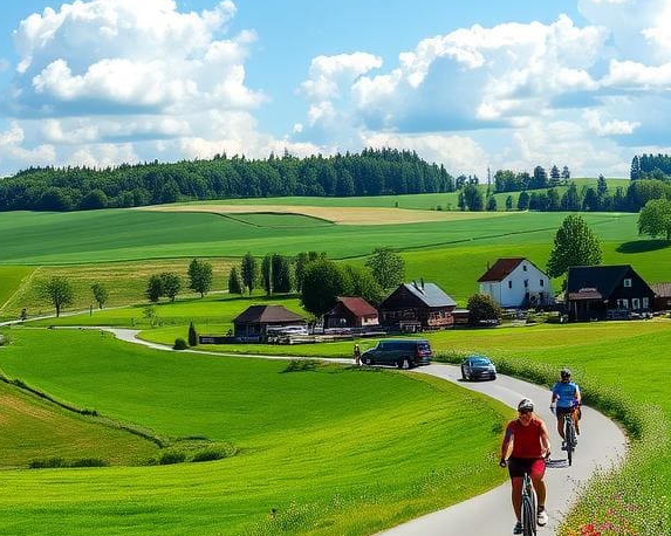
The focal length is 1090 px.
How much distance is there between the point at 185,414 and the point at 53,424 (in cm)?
754

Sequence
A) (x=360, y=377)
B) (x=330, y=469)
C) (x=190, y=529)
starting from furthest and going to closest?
1. (x=360, y=377)
2. (x=330, y=469)
3. (x=190, y=529)

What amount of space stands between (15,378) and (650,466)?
203ft

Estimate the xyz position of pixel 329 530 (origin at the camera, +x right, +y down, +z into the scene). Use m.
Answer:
(-0.11, 4.91, 20.09)

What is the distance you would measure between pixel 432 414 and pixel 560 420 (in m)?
18.9

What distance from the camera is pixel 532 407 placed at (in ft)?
54.3

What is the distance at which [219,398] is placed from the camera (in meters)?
68.6

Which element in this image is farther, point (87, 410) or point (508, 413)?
point (87, 410)

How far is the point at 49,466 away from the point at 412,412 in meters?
17.2

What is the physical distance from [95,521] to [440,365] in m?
42.1

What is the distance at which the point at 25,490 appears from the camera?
1491 inches

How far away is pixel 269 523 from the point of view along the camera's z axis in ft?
74.7

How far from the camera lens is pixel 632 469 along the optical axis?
24.0 meters

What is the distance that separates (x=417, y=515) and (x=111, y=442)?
36662mm

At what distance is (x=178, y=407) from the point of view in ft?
219

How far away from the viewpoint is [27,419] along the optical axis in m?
63.9

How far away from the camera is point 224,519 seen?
28.3 meters

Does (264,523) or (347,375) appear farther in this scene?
(347,375)

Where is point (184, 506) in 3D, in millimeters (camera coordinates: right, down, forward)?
(-4338, 6847, 30972)

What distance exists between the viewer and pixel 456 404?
48640 millimetres

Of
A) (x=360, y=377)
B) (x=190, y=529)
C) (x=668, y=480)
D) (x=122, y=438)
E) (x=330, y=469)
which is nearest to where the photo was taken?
(x=668, y=480)

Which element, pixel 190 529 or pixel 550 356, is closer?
pixel 190 529

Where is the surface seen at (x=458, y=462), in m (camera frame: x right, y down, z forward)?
(3.89, 6.17, 34.10)
